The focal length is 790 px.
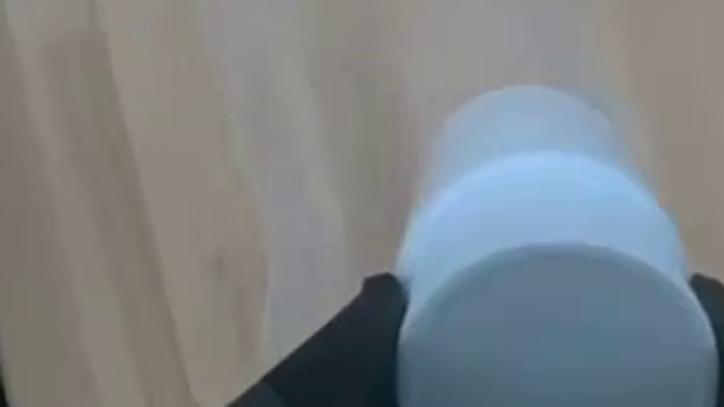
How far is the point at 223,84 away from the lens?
39.2 cm

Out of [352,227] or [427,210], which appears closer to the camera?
[427,210]

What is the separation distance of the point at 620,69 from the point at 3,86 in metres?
0.30

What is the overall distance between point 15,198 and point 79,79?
0.228 feet

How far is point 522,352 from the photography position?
0.08 meters

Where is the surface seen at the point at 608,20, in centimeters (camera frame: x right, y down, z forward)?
(11.3, -8.4, 34.5)

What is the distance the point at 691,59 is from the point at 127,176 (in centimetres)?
27.6

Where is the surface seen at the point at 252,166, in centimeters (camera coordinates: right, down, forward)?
(-5.1, -1.8, 39.0)

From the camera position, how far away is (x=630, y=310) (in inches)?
3.16

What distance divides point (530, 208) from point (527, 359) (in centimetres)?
1.7

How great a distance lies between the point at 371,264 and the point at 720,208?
0.16 m

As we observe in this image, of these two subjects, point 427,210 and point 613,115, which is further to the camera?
point 613,115

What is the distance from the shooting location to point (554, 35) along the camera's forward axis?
35.2 cm

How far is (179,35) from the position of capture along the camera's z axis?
1.302 feet

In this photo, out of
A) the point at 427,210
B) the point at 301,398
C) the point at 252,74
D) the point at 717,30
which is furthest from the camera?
the point at 252,74

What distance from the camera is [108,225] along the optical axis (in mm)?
410

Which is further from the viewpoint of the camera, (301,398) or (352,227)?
(352,227)

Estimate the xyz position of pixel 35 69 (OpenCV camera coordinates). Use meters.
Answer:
(-0.162, -0.068, 0.416)

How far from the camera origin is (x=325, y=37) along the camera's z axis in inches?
14.90

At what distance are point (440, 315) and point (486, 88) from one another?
288 mm

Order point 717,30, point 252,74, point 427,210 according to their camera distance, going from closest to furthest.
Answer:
point 427,210
point 717,30
point 252,74

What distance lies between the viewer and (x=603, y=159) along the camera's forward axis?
101 millimetres

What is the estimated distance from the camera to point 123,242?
0.41 m
